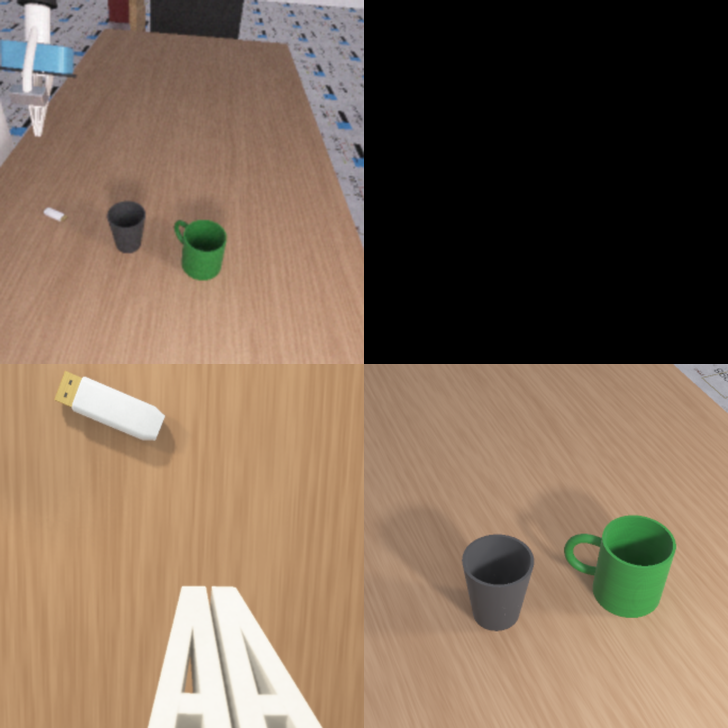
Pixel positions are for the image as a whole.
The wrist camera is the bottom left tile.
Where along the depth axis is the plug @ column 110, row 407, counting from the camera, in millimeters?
219 mm
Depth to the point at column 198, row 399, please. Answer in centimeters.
23.1 cm
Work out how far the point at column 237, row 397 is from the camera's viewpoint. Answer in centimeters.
23.3 cm
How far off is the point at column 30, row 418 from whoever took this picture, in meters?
0.225 m
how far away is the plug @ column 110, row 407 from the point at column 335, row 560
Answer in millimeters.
135 mm
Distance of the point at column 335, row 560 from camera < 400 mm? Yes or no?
yes
